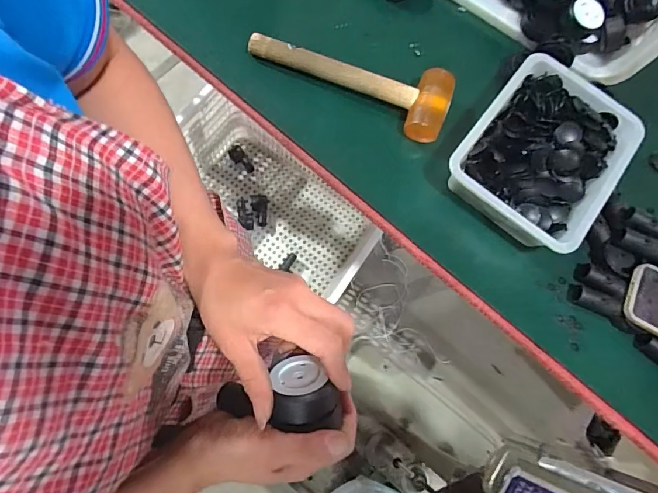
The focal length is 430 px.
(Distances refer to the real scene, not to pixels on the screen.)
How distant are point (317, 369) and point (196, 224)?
5.87 inches

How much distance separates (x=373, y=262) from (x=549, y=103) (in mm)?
907

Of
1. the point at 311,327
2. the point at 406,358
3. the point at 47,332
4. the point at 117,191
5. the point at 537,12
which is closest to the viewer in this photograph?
the point at 47,332

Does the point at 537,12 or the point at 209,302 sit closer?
the point at 209,302

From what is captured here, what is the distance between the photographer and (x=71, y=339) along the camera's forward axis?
0.21m

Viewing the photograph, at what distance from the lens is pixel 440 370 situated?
54.97 inches

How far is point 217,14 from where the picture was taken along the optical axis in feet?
2.25

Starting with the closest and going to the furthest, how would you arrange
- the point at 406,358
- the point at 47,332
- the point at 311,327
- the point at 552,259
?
the point at 47,332 < the point at 311,327 < the point at 552,259 < the point at 406,358

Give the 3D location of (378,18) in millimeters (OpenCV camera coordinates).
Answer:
(74, -346, 635)

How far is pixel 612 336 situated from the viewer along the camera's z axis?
55.4cm

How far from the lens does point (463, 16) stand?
666 millimetres

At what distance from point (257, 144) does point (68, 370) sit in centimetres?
131.3

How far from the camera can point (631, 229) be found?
55.3 centimetres

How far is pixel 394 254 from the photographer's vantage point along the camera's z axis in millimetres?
1430

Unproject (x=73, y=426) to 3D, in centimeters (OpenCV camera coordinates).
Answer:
(-12.9, 9.0, 21.7)

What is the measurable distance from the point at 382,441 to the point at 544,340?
238 millimetres

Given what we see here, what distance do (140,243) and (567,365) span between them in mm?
519

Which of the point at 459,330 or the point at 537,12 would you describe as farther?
the point at 459,330

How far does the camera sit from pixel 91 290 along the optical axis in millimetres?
208

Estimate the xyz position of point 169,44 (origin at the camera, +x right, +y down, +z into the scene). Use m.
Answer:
(-0.225, -0.284, 0.577)

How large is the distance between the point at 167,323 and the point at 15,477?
4.37 inches

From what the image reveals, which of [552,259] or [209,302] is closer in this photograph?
[209,302]

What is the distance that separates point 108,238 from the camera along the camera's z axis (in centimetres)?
22.2
